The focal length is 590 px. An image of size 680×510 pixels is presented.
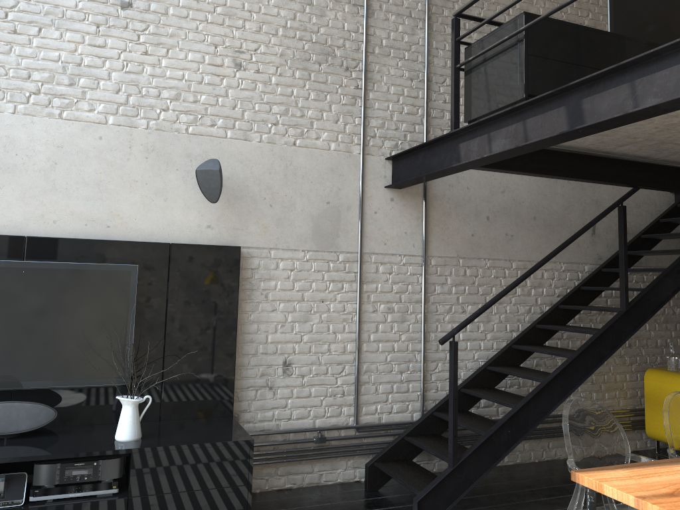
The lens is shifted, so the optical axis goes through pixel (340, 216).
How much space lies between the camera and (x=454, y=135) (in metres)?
3.91

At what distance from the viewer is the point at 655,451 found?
5498 millimetres

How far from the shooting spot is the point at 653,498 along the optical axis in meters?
2.17

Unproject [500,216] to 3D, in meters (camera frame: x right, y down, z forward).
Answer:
(1.40, -0.01, 5.14)

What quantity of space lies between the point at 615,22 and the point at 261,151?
8.64 ft

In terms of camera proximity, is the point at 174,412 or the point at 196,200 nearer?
the point at 174,412

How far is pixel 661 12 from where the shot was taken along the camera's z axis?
165 inches

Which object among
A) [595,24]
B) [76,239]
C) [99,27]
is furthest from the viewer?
[595,24]

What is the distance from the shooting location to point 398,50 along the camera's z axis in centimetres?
492

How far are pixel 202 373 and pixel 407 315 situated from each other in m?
1.67

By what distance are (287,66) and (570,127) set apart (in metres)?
2.32

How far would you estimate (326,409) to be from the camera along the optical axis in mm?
4394

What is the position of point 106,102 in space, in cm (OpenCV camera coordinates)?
(-159, -78, 400)

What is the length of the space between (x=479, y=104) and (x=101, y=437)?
120 inches

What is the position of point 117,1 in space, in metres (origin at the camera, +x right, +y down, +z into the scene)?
(-1.55, -1.50, 4.08)

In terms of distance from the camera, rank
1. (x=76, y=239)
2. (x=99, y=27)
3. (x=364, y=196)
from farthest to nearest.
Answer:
1. (x=364, y=196)
2. (x=99, y=27)
3. (x=76, y=239)

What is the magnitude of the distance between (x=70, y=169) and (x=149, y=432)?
1.77 m

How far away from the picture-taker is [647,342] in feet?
18.6

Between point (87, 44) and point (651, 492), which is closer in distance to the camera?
point (651, 492)

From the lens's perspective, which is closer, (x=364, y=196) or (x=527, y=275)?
(x=527, y=275)

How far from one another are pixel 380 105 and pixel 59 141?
2402mm

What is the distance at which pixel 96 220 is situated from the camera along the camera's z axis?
154 inches

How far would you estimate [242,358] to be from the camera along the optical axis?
4.19 m
